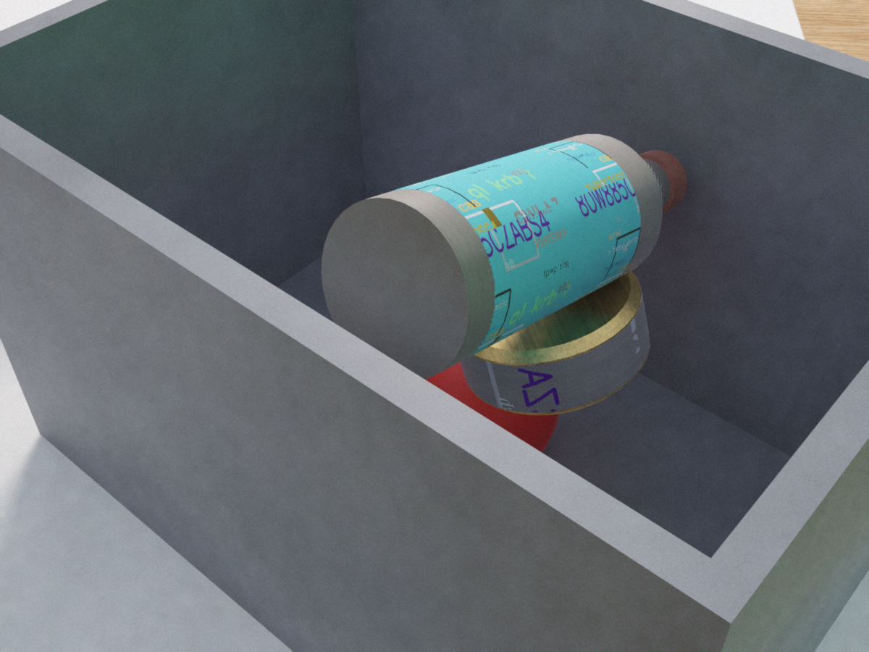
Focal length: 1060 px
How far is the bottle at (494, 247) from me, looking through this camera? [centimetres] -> 34.6
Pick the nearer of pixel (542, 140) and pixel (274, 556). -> pixel (274, 556)
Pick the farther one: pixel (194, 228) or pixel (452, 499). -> pixel (194, 228)
